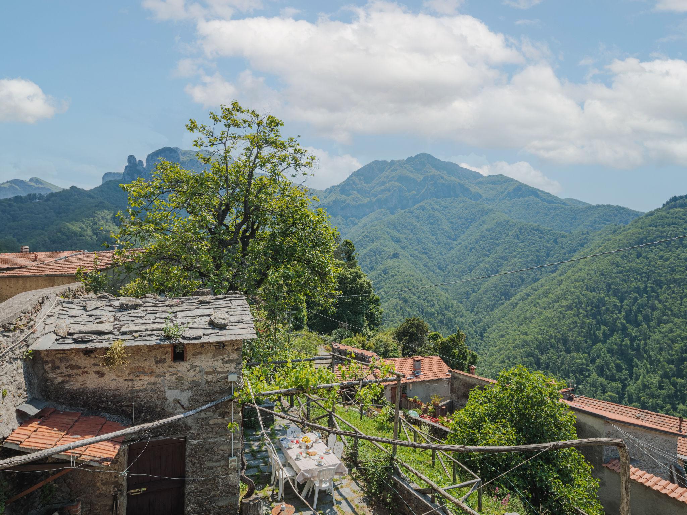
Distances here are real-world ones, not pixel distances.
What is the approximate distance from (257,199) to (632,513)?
1532 cm

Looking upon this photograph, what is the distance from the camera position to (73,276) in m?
15.6

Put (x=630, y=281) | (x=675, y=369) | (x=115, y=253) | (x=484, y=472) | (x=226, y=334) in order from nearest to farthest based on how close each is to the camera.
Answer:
(x=226, y=334) < (x=484, y=472) < (x=115, y=253) < (x=675, y=369) < (x=630, y=281)

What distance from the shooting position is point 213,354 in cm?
700

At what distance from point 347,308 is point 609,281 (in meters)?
53.1

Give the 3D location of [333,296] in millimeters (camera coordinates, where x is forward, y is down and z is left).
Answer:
(20234, 1996, 501)

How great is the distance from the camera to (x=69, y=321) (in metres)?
6.68

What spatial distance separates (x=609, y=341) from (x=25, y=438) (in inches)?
2741

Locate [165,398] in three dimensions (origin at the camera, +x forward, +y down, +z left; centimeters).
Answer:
(681, 241, 303)

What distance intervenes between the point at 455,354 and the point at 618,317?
42517 millimetres

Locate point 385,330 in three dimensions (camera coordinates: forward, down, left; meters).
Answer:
(47.31, 8.64, -4.98)

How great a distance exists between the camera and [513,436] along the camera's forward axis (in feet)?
33.3

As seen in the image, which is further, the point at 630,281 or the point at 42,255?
the point at 630,281

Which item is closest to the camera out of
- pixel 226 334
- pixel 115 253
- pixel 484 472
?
pixel 226 334

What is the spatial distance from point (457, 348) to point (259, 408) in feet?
100

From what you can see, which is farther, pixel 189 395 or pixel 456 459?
pixel 456 459

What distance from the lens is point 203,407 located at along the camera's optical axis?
6207 millimetres

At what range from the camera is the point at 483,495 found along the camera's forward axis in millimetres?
9445

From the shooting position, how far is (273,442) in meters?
10.6

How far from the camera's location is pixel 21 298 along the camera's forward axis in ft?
22.1

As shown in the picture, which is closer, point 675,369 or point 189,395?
point 189,395

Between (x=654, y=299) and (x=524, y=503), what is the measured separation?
2526 inches

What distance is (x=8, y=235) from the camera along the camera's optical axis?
52.5 meters
